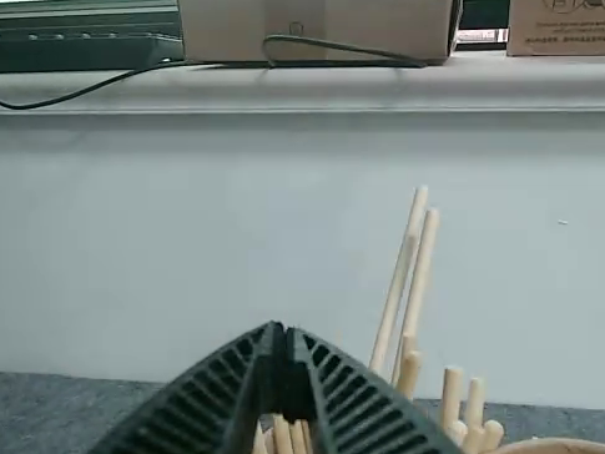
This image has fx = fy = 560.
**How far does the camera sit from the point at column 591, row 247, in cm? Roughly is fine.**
41 cm.

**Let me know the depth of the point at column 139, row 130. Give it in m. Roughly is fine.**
0.44 m.

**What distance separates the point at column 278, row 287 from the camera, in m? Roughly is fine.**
0.47 m.

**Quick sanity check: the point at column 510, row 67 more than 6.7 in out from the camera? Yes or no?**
Yes.

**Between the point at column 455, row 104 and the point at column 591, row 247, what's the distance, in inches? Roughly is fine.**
6 in.

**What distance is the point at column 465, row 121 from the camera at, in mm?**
389 mm.

